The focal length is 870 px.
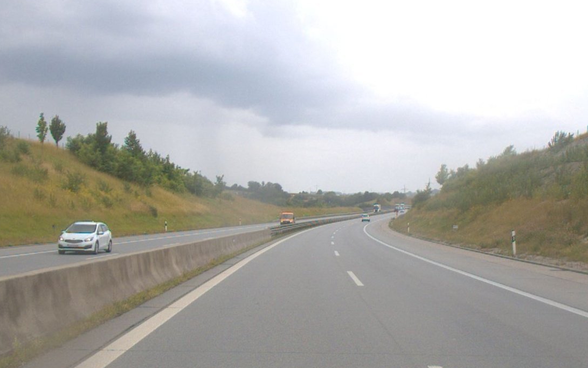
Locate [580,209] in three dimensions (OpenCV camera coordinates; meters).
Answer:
(13.80, 1.17, 41.57)

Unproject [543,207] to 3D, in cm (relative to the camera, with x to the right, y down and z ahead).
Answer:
(1524, 137, 5265)

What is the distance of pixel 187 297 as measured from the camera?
17.2 meters

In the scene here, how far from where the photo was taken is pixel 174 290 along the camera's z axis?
18900 millimetres

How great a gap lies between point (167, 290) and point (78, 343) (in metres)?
7.94

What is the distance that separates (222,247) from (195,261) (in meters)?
8.78

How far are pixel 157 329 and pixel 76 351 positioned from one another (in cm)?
219

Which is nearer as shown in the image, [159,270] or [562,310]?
[562,310]

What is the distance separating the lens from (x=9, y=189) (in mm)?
70863

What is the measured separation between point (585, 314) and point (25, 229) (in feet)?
165

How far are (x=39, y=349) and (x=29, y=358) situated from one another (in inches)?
22.0

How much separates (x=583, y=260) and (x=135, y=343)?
23.9m

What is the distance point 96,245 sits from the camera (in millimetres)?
42624

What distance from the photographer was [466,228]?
6648cm

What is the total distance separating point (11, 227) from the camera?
56896mm

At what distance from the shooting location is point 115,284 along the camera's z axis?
51.0 ft

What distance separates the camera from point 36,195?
2997 inches

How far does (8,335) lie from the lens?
31.9ft

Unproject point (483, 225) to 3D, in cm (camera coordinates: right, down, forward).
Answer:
(1348, 283, 6149)
